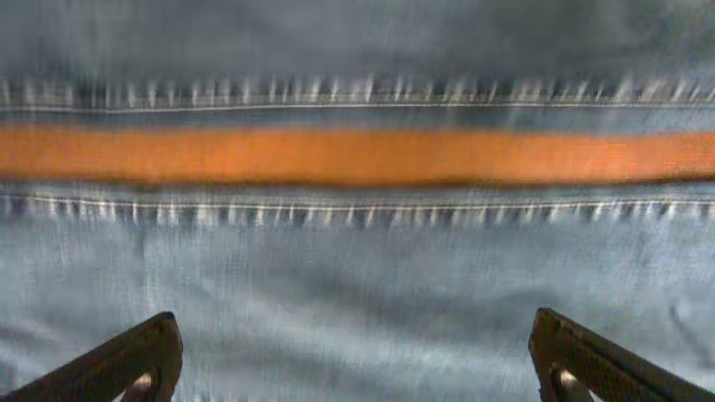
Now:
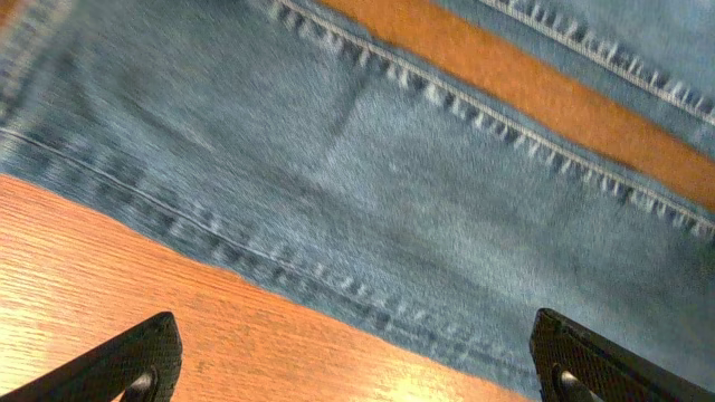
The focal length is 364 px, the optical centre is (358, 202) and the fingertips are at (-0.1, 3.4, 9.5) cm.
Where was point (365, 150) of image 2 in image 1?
[175, 284]
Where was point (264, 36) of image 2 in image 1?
[56, 234]
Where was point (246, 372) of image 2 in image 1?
out of view
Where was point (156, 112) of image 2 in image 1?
[5, 323]
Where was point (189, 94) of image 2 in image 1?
[23, 300]
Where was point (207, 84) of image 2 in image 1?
[32, 286]
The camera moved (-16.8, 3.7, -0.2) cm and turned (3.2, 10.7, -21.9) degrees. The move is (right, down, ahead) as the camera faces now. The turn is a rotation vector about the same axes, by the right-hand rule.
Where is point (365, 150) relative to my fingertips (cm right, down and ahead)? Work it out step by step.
Same point in image 1: (175, 284)
Lens distortion: small
With the camera's turn undone = (175, 284) rotated by (-3.2, -10.7, 21.9) degrees = (54, 218)
Parallax in x = 54 - 365 = -311 px
Pixels from centre = 54 - 358 = -304 px
Depth = (focal length * move right - pixels from centre * move ahead) / parallax = (364 * (-16.8) - (-304) * (-0.2)) / (-311) = (-6115.2 - 60.8) / (-311) = -6176 / (-311) = 19.9 cm
Right of the camera = (x - centre x) * depth / focal length = (365 - 358) * 19.9 / 364 = 0.4 cm
Down from the camera = (y - centre y) * depth / focal length = (150 - 202) * 19.9 / 364 = -2.8 cm
Offset = (right, down, depth) - fingertips = (0.4, -2.8, 19.9) - (-0.1, 3.4, 9.5) = (0.5, -6.2, 10.4) cm
Is that point where the fingertips would close? no
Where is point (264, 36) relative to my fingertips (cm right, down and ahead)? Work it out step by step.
Same point in image 1: (56, 234)
Lens distortion: small
With the camera's turn undone = (56, 234) rotated by (-3.2, -10.7, 21.9) degrees = (-71, 110)
Parallax in x = -71 - 264 = -335 px
Pixels from centre = -71 - 358 = -429 px
Depth = (focal length * move right - pixels from centre * move ahead) / parallax = (364 * (-16.8) - (-429) * (-0.2)) / (-335) = (-6115.2 - 85.8) / (-335) = -6201 / (-335) = 18.5 cm
Right of the camera = (x - centre x) * depth / focal length = (264 - 358) * 18.5 / 364 = -4.8 cm
Down from the camera = (y - centre y) * depth / focal length = (36 - 202) * 18.5 / 364 = -8.4 cm
Offset = (right, down, depth) - fingertips = (-4.8, -8.4, 18.5) - (-0.1, 3.4, 9.5) = (-4.7, -11.8, 9.0) cm
Is that point where the fingertips would close? no
